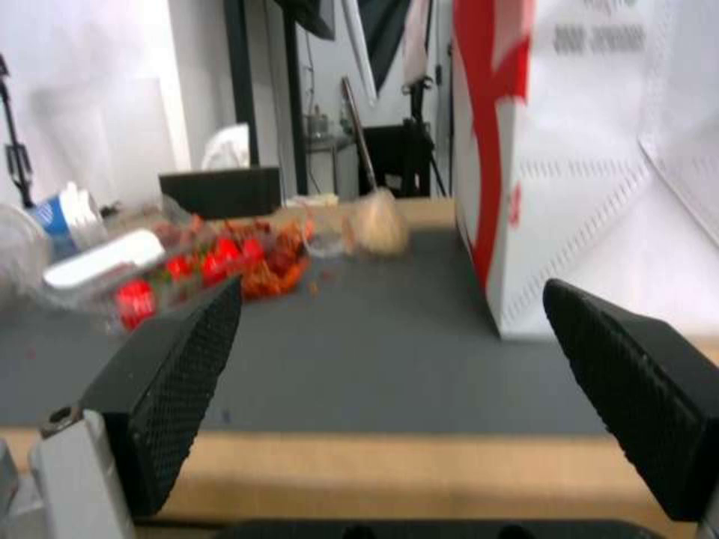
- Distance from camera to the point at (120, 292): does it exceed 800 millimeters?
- No
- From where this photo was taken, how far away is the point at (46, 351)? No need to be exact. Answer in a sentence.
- From where the picture was taken, the point at (46, 351) is about 315 millimeters away.
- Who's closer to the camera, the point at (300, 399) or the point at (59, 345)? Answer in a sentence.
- Of the point at (300, 399) and the point at (59, 345), the camera is closer to the point at (300, 399).
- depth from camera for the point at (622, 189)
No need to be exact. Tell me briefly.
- The point at (622, 189) sits 240 millimeters from the camera.
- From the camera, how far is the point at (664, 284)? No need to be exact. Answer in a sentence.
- The camera sees the point at (664, 284) at a depth of 247 millimeters.
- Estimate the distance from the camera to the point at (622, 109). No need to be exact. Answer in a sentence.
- Measured from the camera, the point at (622, 109) is 230 millimeters away.
